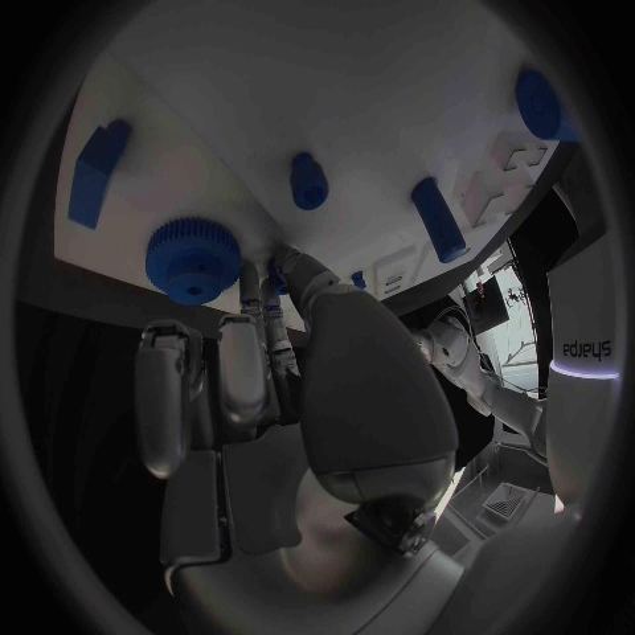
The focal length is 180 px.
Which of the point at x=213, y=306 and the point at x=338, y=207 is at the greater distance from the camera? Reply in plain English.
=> The point at x=213, y=306.
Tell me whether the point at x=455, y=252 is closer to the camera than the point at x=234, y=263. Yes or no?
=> yes
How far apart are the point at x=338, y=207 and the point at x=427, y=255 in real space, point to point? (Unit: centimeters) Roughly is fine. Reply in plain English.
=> I get 16 centimeters.
